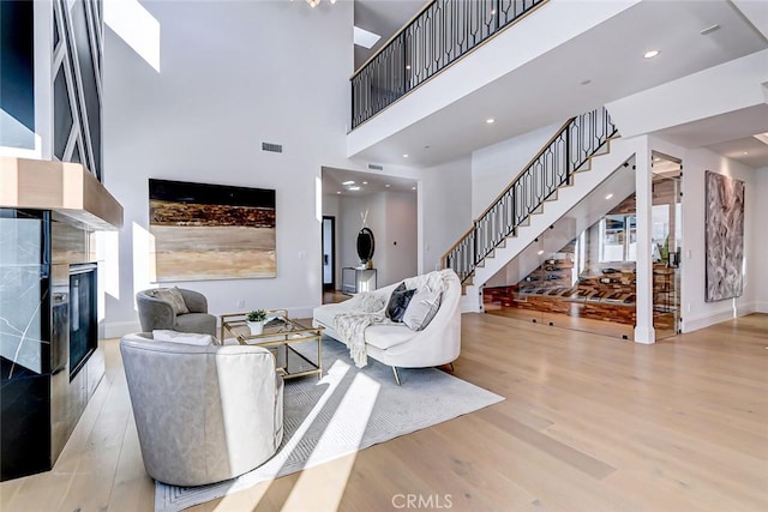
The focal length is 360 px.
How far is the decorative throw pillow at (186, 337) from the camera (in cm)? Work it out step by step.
Edge pixels: (151, 334), (213, 341)
Real size ≈ 33.1 cm
Size in the image = √((213 − 151)² + (341 − 334)²) = 62 px
Distance = focal length × real size / size in the image = 360 × 33.1 / 62 = 192.2 cm
